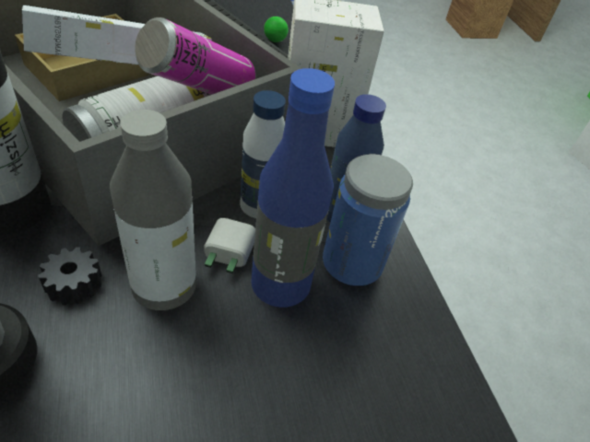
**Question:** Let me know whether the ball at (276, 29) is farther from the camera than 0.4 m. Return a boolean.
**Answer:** true

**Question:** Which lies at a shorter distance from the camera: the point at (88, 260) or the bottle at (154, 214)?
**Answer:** the bottle at (154, 214)

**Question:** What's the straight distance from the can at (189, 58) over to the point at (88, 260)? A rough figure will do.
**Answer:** about 0.21 m

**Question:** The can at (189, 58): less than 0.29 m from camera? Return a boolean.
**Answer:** false

